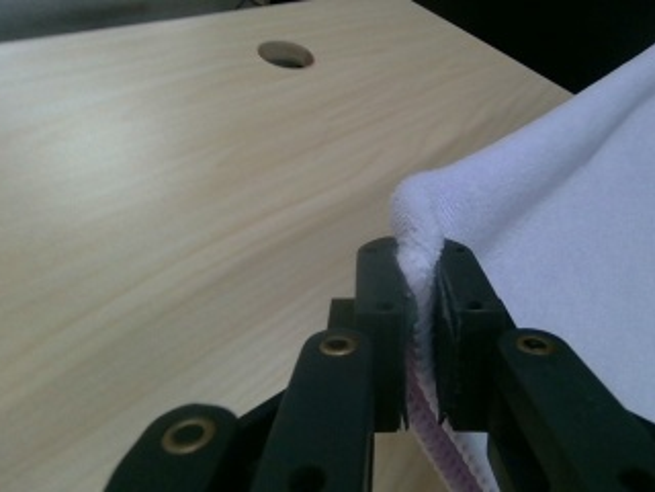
I want to know how far pixel (121, 21) is from the camera.
A. 161cm
B. 291cm
=> A
I want to know how far pixel (631, 454) is from the camera. I need it in cm. Roughly is fine.
=> 5cm
I want to know how far pixel (80, 160) is from the camera.
A. 27cm
B. 14cm
=> A
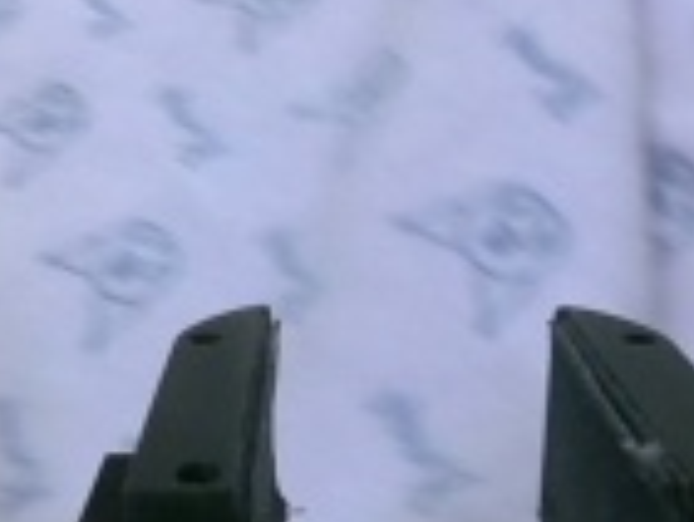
I want to know how far pixel (676, 312) is from the camera.
A. 5cm
B. 18cm
C. 9cm
D. 35cm
=> B
I want to know how far pixel (524, 322) is from the camera.
A. 18cm
B. 47cm
C. 29cm
D. 76cm
=> A
I want to know how far pixel (332, 312) is from the camera.
A. 75cm
B. 30cm
C. 48cm
D. 19cm
=> D
